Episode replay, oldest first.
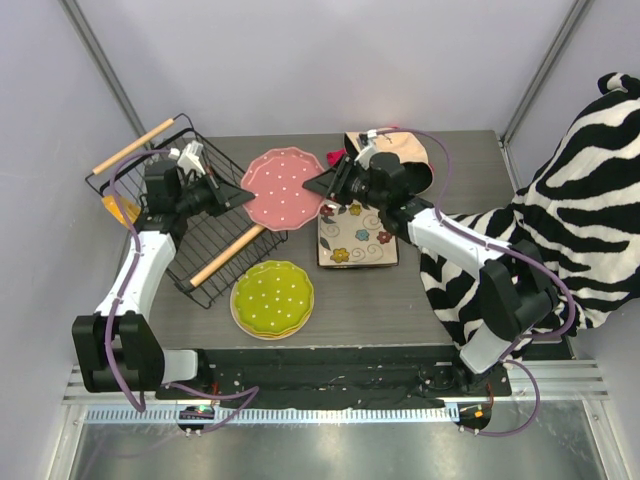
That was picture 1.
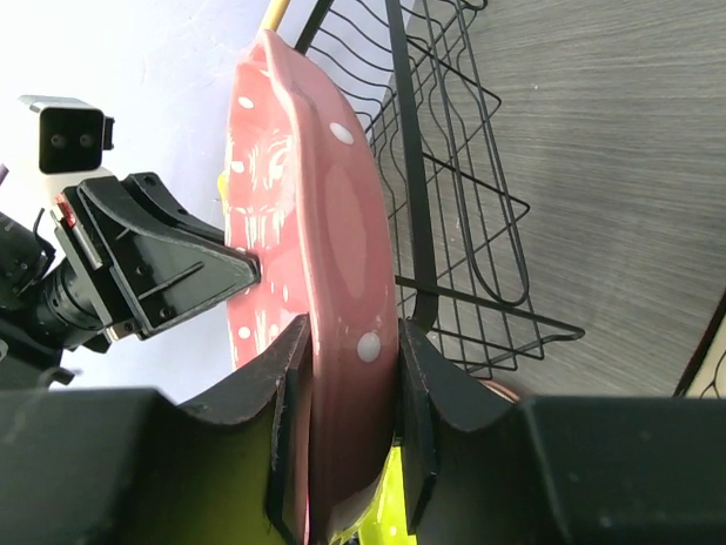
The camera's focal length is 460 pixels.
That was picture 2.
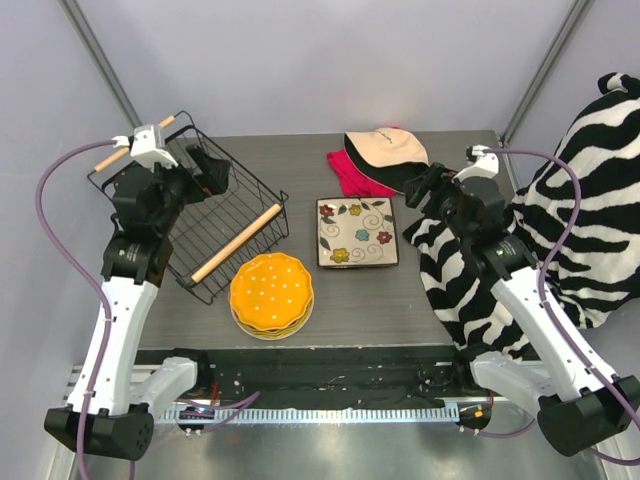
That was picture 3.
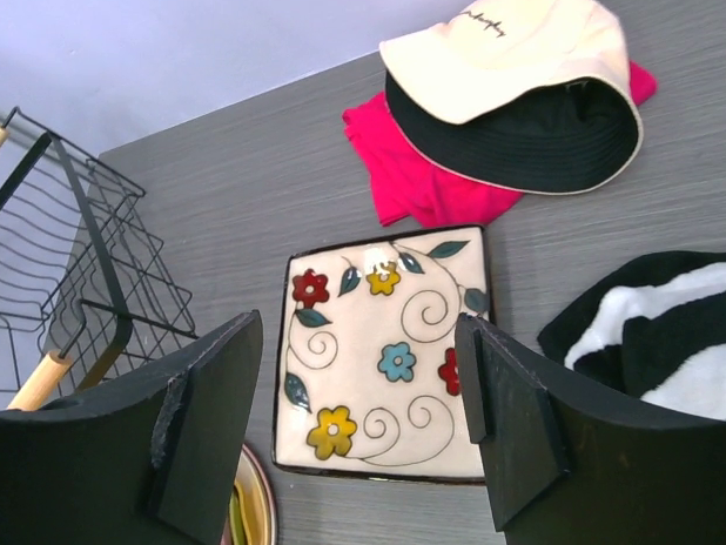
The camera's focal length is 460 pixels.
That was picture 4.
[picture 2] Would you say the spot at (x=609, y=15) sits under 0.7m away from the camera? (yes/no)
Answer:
Yes
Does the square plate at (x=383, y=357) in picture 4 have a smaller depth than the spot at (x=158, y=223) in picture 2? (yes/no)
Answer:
No
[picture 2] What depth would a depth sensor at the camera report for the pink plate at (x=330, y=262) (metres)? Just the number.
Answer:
0.102
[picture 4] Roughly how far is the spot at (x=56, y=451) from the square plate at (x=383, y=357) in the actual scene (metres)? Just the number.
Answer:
0.364
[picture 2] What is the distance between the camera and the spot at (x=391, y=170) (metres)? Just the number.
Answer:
0.585
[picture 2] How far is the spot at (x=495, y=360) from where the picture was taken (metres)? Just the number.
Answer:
0.372
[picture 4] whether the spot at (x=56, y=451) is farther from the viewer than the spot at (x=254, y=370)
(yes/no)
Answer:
No
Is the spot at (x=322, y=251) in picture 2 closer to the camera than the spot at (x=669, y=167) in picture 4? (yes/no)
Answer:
Yes
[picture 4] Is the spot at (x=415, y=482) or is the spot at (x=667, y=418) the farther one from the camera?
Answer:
spot at (x=415, y=482)
